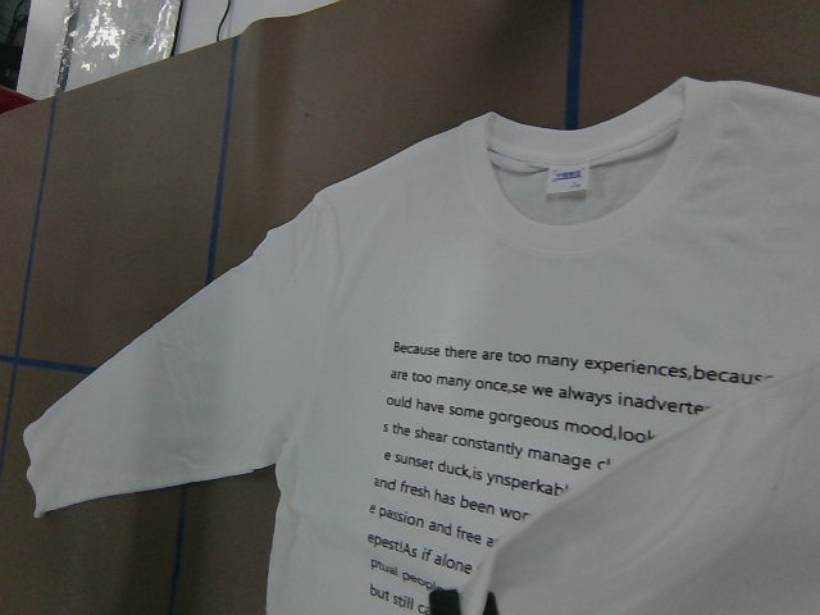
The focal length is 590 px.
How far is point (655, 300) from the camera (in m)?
0.399
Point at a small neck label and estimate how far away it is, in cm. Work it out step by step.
Pixel: (568, 178)
Opposite edges: (548, 180), (587, 177)
Size in pixels = √((587 − 548)² + (180 − 177)²) = 39 px
Real size ≈ 2.9 cm
Depth = focal length × real size ÷ size in pixels = 590 × 2.9 ÷ 39 = 43.9 cm
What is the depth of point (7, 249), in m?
0.909
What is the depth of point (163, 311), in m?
0.684
